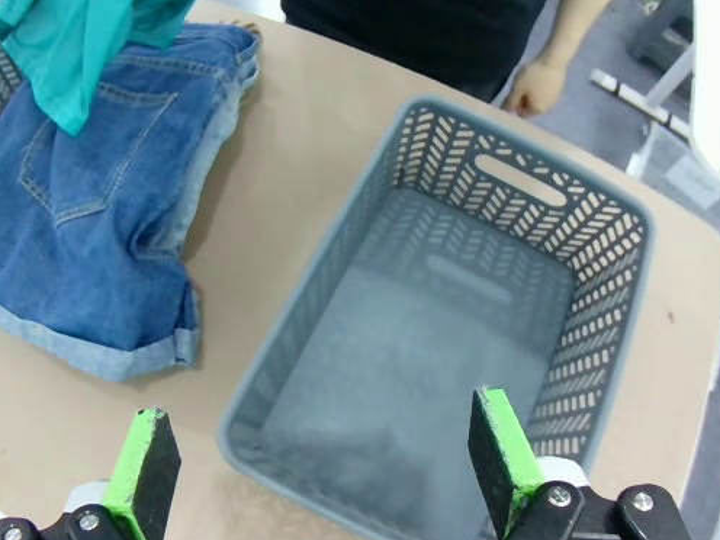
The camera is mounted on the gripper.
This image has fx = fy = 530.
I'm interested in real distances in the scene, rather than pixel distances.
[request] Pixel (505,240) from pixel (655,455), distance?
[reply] 25.8 cm
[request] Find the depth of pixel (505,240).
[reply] 49.0 cm
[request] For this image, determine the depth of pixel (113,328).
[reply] 34.2 cm
